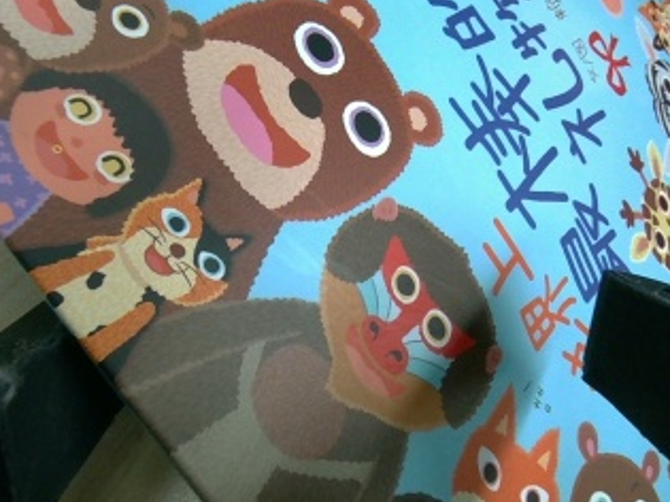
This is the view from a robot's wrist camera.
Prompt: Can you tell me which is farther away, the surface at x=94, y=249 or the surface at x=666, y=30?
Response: the surface at x=666, y=30

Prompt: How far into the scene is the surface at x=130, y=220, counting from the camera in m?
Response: 0.063 m

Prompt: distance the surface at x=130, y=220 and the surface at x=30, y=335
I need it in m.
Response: 0.020 m

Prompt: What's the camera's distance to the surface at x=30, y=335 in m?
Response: 0.059 m

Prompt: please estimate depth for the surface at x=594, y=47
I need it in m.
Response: 0.152 m

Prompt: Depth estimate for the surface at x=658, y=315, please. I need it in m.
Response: 0.077 m

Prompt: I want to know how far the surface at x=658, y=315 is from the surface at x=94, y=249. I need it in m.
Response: 0.087 m

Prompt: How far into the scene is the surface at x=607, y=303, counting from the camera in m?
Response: 0.086 m

